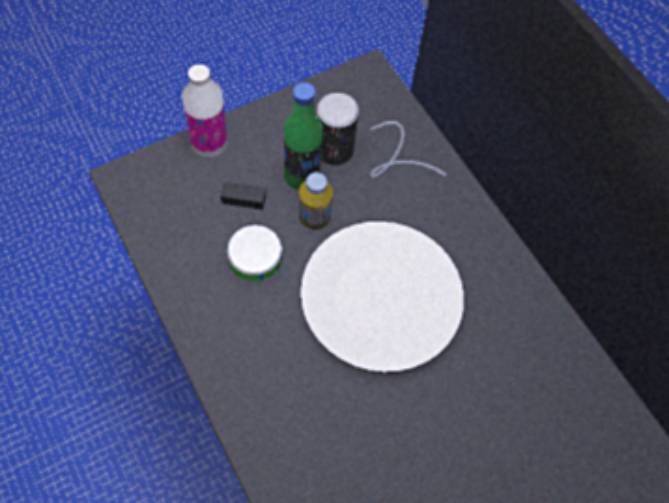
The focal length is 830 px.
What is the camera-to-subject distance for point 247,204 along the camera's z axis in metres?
1.358

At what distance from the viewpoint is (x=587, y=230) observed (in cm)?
138.1

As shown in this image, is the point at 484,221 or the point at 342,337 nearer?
the point at 342,337

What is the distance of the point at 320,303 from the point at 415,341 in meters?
0.154

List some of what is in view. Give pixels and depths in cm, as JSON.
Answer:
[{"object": "bottle", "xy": [314, 202], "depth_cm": 128.6}, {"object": "box", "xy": [243, 195], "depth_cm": 134.9}, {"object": "can", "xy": [255, 253], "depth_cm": 129.3}]

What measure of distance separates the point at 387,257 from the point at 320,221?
0.398 ft

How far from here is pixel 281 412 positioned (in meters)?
1.220

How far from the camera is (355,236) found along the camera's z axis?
4.385 feet

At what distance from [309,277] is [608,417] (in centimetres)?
48.3

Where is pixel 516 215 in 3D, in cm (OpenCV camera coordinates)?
(34.0, -6.7, 157.5)

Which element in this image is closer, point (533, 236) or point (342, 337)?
point (342, 337)

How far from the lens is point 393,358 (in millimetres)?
1250

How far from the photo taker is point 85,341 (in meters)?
2.057

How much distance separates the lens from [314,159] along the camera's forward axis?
1317 mm

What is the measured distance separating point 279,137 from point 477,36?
1.242ft

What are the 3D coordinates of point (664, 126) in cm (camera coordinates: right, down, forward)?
(43.2, -16.4, 110.6)

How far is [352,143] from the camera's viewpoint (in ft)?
4.500
